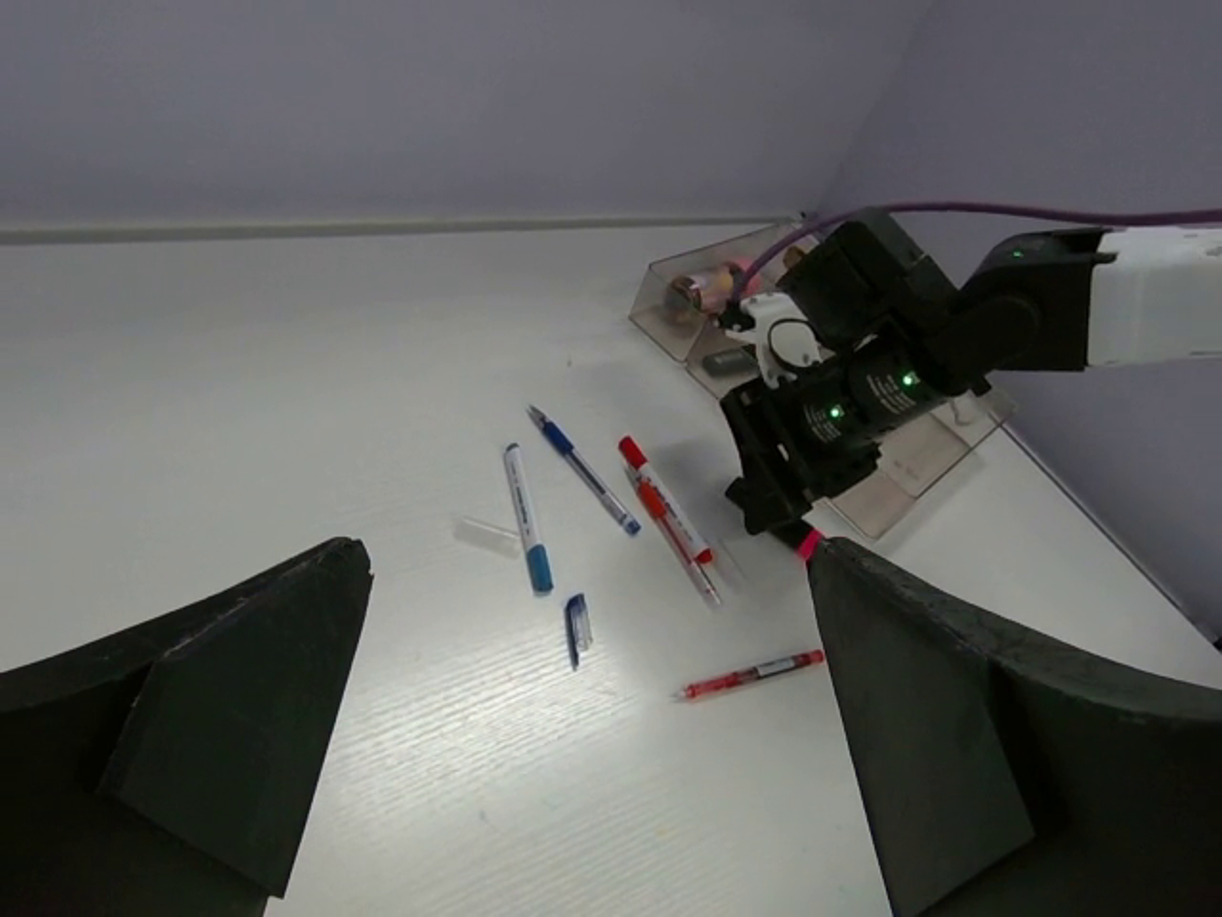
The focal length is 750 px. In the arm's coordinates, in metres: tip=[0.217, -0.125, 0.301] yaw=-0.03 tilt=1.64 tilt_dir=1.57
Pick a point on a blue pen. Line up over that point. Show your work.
Blue pen: pixel (541, 419)
Where the gripper would land: (421, 904)
Error right in the picture ≈ 0.033 m
Error up in the picture ≈ 0.338 m
Picture right, in the arm's axes = (cos(yaw), sin(yaw)) = (cos(-0.03), sin(-0.03)) = (1.000, -0.030)
Picture up, in the arm's axes = (-sin(yaw), cos(yaw)) = (0.030, 1.000)
Move = error right × picture right + error up × picture up = 0.033 × (1.000, -0.030) + 0.338 × (0.030, 1.000) = (0.043, 0.337) m
Goal = tip + move = (0.217, -0.125) + (0.043, 0.337) = (0.260, 0.212) m
Distance to move = √(0.043² + 0.337²) = 0.340 m
Already lined up (within 0.02 m)? 0.340 ≥ 0.02, so no
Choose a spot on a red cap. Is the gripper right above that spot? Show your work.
Red cap: pixel (631, 449)
Where the gripper would land: (421, 904)
Error right in the picture ≈ 0.106 m
Error up in the picture ≈ 0.325 m
Picture right, in the arm's axes = (cos(yaw), sin(yaw)) = (cos(-0.03), sin(-0.03)) = (1.000, -0.030)
Picture up, in the arm's axes = (-sin(yaw), cos(yaw)) = (0.030, 1.000)
Move = error right × picture right + error up × picture up = 0.106 × (1.000, -0.030) + 0.325 × (0.030, 1.000) = (0.116, 0.322) m
Goal = tip + move = (0.217, -0.125) + (0.116, 0.322) = (0.333, 0.197) m
Distance to move = √(0.116² + 0.322²) = 0.342 m
Lined up (within 0.02 m)? 0.342 ≥ 0.02, so no
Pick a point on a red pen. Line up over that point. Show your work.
Red pen: pixel (791, 663)
Where the gripper would land: (421, 904)
Error right in the picture ≈ 0.220 m
Error up in the picture ≈ 0.161 m
Picture right, in the arm's axes = (cos(yaw), sin(yaw)) = (cos(-0.03), sin(-0.03)) = (1.000, -0.030)
Picture up, in the arm's axes = (-sin(yaw), cos(yaw)) = (0.030, 1.000)
Move = error right × picture right + error up × picture up = 0.220 × (1.000, -0.030) + 0.161 × (0.030, 1.000) = (0.225, 0.154) m
Goal = tip + move = (0.217, -0.125) + (0.225, 0.154) = (0.442, 0.029) m
Distance to move = √(0.225² + 0.154²) = 0.273 m
Already lined up (within 0.02 m)? 0.273 ≥ 0.02, so no
